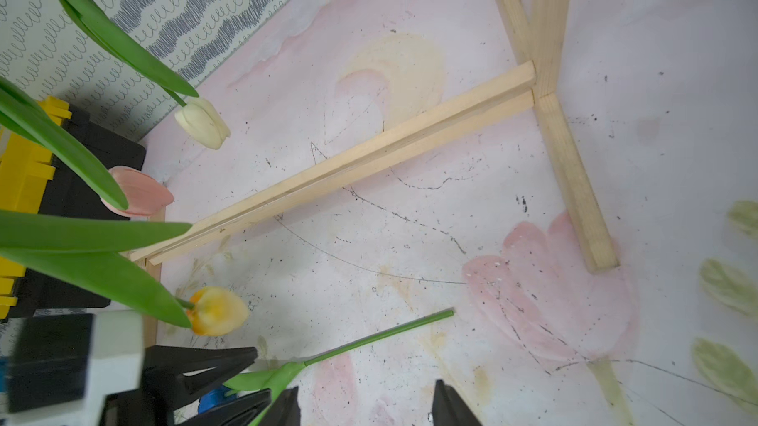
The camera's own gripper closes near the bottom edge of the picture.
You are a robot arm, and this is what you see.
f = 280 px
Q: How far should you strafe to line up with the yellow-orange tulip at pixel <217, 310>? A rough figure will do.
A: Should be 11 cm left.
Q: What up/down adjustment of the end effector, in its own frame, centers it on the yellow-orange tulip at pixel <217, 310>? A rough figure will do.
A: Move the gripper 4 cm down.
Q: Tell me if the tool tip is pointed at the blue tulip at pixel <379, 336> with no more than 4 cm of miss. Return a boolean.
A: false
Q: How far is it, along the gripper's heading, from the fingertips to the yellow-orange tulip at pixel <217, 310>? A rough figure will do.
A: Approx. 10 cm.
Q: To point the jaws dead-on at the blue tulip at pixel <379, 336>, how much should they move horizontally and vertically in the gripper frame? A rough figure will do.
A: Shift 1 cm right and 10 cm down.
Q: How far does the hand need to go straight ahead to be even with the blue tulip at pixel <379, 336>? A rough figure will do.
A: 14 cm forward.
